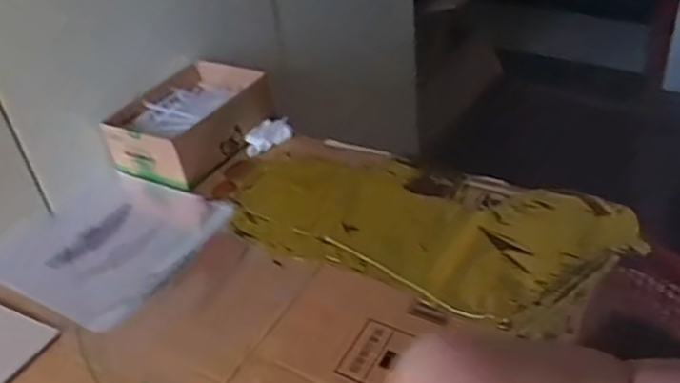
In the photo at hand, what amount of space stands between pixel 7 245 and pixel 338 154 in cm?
39.8

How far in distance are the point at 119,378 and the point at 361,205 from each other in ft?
1.008

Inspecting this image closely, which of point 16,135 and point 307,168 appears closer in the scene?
point 16,135

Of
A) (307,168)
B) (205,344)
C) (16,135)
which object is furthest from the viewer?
(307,168)

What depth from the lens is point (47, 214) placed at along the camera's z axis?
772 mm

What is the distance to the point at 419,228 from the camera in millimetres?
721

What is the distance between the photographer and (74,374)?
598mm

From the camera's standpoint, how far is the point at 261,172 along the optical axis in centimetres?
80.6

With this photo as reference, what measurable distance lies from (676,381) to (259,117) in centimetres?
60.3

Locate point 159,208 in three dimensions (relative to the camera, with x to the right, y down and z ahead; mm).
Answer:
(-228, 21, 842)

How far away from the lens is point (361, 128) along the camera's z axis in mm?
1315

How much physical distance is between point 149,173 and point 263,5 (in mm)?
426

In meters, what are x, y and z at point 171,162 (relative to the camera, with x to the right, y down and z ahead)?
(-0.200, -0.035, 0.794)

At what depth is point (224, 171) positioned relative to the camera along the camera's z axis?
839mm

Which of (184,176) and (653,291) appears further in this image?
(653,291)

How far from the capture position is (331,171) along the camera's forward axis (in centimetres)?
80.8

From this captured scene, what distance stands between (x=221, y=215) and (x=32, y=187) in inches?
8.53

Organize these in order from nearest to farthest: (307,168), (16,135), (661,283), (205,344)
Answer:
(205,344), (16,135), (307,168), (661,283)

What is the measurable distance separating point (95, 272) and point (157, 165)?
0.159m

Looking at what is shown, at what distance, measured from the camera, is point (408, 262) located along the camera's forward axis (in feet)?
2.212

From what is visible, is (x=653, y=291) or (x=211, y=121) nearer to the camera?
(x=211, y=121)

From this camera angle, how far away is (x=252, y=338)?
0.607 metres

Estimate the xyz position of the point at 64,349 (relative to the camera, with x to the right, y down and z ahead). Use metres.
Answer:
(-0.257, 0.147, 0.622)
